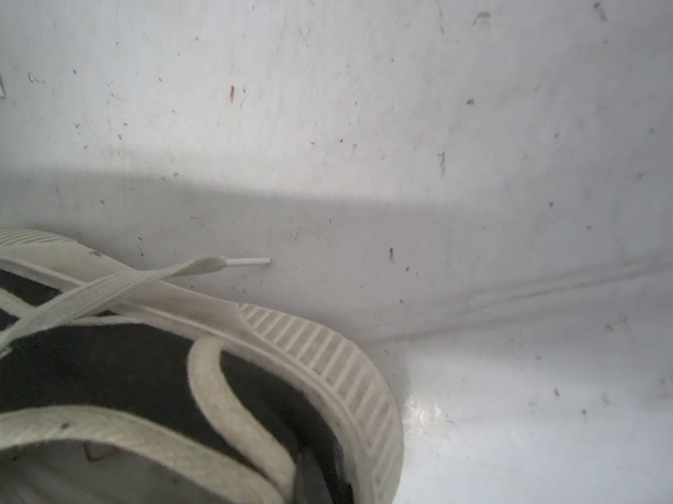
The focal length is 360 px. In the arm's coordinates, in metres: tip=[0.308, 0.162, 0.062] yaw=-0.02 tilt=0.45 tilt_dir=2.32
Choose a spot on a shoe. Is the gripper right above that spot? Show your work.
Shoe: pixel (183, 406)
Going straight down, the gripper lands at: (327, 387)
Error right in the picture ≈ -0.022 m
Error up in the picture ≈ 0.020 m, after correcting for the viewing angle (in raw pixels, the point is below the landing spot)
Picture right, in the arm's axes = (cos(yaw), sin(yaw)) = (cos(-0.02), sin(-0.02)) = (1.000, -0.020)
Picture up, in the arm's axes = (-sin(yaw), cos(yaw)) = (0.020, 1.000)
Move = error right · picture right + error up · picture up = -0.022 · (1.000, -0.020) + 0.020 · (0.020, 1.000) = (-0.022, 0.020) m
New position = tip + move = (0.308, 0.162) + (-0.022, 0.020) = (0.286, 0.182) m
Length of the move = √((-0.022)² + 0.020²) = 0.030 m
Lined up (within 0.02 m)? 0.030 ≥ 0.02, so no
